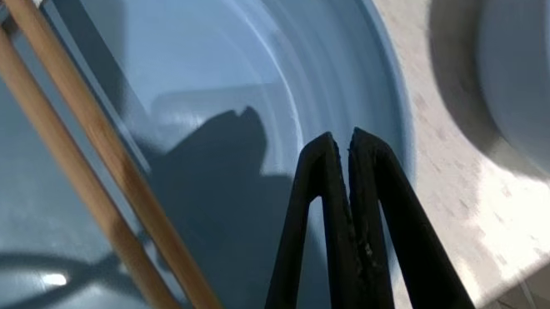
The surface at (223, 208) closer than 10cm to the lens?
no
The surface at (534, 144) closer than 9cm to the lens?
no
The surface at (186, 162) closer than 10cm to the lens?
no
The surface at (272, 170) closer than 40cm to the lens?
yes
The surface at (121, 81) closer than 9cm to the lens?
no
